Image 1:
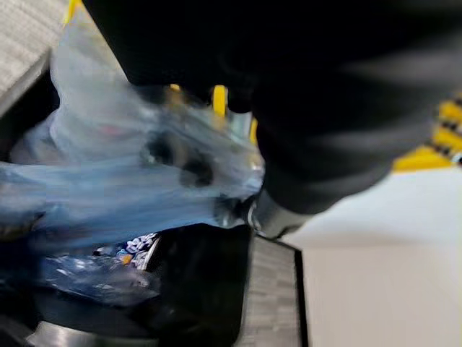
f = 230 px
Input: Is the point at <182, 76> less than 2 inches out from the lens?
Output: no
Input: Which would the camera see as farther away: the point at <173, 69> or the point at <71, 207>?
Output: the point at <71, 207>
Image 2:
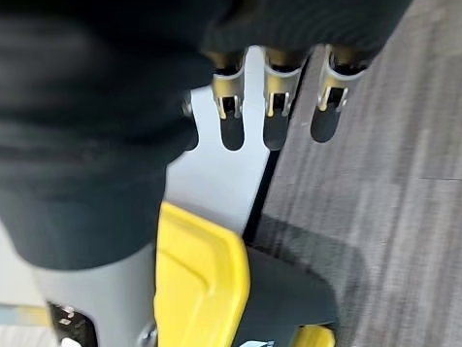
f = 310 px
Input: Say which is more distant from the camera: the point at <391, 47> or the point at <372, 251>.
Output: the point at <391, 47>
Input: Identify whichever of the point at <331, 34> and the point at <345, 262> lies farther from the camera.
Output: the point at <345, 262>
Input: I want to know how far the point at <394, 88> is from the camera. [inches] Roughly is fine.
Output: roughly 29 inches
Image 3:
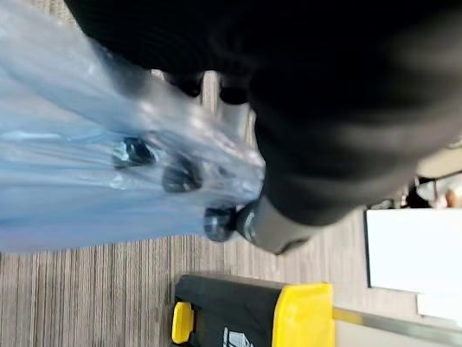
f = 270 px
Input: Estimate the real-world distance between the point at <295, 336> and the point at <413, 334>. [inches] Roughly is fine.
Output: roughly 15 inches
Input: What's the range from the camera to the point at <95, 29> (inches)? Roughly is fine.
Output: roughly 3 inches
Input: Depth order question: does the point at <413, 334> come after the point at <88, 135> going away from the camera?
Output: yes
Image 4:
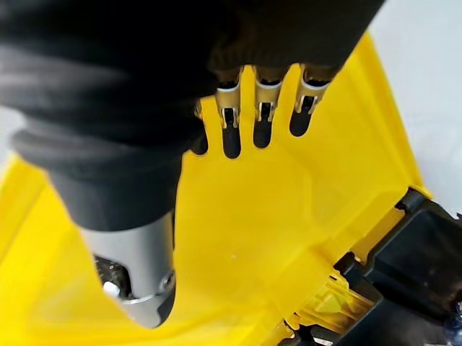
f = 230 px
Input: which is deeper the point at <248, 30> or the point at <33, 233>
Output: the point at <33, 233>
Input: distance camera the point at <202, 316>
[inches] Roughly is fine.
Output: roughly 11 inches
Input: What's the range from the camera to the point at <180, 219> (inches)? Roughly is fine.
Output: roughly 8 inches
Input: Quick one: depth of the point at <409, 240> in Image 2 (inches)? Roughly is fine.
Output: roughly 23 inches
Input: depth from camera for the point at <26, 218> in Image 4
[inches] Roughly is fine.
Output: roughly 7 inches
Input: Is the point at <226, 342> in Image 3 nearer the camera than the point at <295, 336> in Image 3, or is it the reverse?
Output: the point at <295, 336> in Image 3
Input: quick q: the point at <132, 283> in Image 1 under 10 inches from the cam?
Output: no
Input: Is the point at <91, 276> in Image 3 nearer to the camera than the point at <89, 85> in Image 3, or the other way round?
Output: the point at <89, 85> in Image 3
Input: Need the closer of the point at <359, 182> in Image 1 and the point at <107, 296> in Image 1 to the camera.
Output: the point at <359, 182> in Image 1
